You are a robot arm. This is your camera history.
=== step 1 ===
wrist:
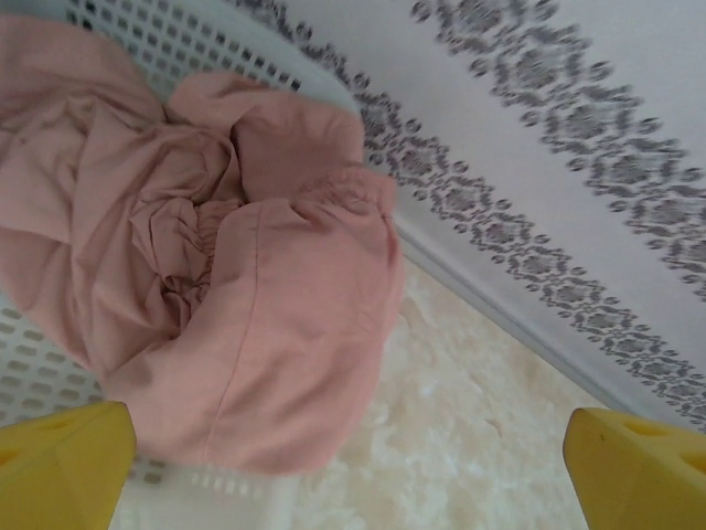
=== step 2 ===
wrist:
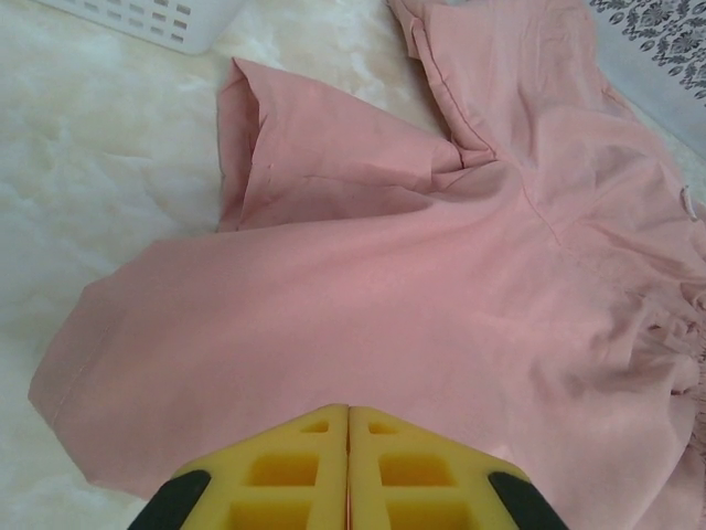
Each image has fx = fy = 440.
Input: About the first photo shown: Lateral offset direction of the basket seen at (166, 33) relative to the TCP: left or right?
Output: left
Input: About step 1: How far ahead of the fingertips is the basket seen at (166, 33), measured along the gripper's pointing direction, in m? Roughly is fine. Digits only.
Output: 0.28
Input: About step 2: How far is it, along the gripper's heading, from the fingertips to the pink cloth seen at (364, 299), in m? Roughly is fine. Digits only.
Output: 0.13
